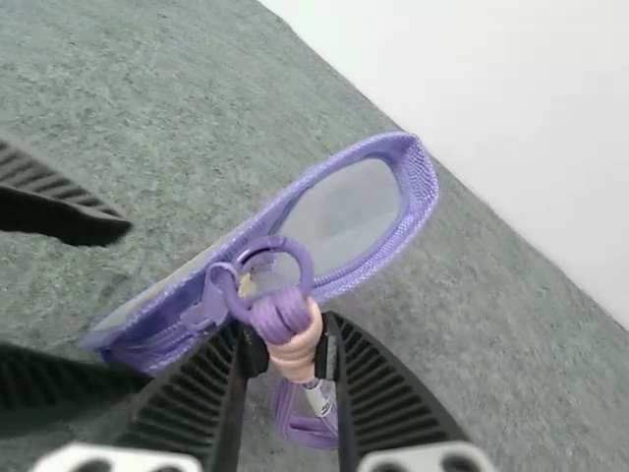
Question: How far back from the lens is pixel <84, 323>, in cm? Leave out the unit.
Answer: 28.8

Question: How far are pixel <84, 323> and pixel <76, 288> from each other, in cm? Leave out the unit.
Answer: 2.5

Question: What's nearer the camera in this picture, pixel <76, 288> or pixel <558, 406>?
Answer: pixel <76, 288>

Question: I'd like the distance from the camera to pixel <520, 16>. [cm] Leave out the unit.
Answer: 38.9

Question: depth from camera for pixel <239, 414>
[cm] Leave out the unit.
Answer: 10.2

